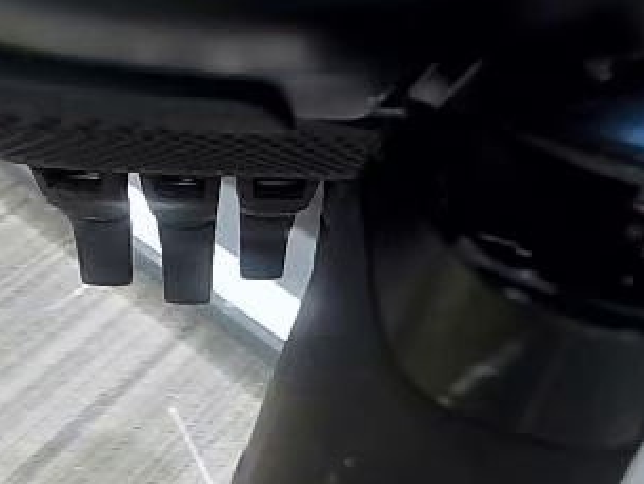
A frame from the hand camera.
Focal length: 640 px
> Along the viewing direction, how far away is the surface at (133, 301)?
about 0.613 m
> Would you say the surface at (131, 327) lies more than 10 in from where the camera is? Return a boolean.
true
